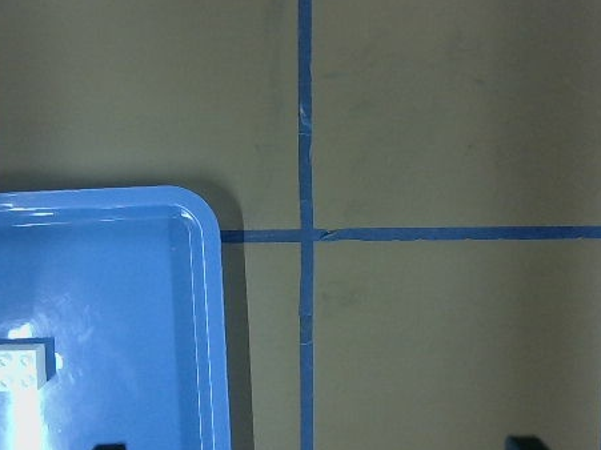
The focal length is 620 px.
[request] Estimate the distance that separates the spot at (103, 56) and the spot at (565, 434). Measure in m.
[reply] 0.46 meters
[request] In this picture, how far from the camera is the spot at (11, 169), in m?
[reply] 0.46 meters
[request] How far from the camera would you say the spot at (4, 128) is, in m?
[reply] 0.46 meters
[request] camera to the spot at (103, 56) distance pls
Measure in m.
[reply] 0.45 meters
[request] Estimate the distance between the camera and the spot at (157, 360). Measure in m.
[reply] 0.48 meters
